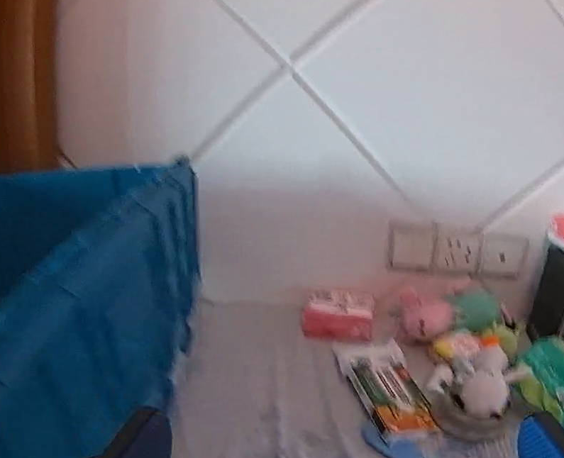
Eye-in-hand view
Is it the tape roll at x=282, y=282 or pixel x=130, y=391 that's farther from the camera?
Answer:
No tape roll in view, so I can't say.
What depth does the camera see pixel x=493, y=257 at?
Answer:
708 mm
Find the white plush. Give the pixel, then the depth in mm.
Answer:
x=485, y=383, 474 mm
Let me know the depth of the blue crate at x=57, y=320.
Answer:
245 mm
